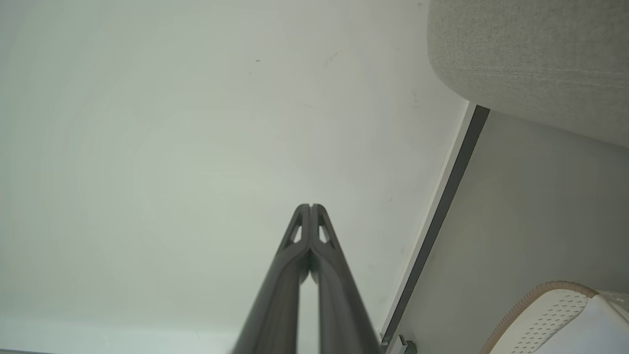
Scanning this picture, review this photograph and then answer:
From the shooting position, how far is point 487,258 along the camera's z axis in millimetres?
597

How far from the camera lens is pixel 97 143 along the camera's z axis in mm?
592

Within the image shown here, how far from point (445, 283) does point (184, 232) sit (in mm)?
832

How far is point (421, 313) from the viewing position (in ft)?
2.844

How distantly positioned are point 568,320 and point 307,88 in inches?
25.82

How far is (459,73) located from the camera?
27.9 centimetres

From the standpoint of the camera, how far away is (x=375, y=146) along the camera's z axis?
2.116 ft

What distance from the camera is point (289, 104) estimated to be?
0.581 m

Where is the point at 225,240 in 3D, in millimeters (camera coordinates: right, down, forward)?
(-283, 143, 769)

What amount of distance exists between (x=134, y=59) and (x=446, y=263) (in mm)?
993

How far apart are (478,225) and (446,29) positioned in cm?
53.8

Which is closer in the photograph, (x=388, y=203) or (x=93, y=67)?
(x=93, y=67)

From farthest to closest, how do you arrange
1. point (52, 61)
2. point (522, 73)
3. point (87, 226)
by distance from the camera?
point (87, 226) → point (52, 61) → point (522, 73)

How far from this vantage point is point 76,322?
0.907 m

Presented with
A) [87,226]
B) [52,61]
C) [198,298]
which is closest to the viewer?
[52,61]

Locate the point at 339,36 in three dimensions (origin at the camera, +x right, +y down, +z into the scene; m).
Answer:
(0.056, -0.347, 0.517)

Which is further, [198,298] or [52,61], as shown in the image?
[198,298]

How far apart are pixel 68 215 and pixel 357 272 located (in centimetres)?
92.9

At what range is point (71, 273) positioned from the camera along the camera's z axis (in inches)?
30.90

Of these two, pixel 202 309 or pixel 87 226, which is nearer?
pixel 87 226

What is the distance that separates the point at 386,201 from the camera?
2.405ft

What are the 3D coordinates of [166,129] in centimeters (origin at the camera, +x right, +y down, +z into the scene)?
(-36.5, -16.5, 59.1)

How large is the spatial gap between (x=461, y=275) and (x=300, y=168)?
557 millimetres
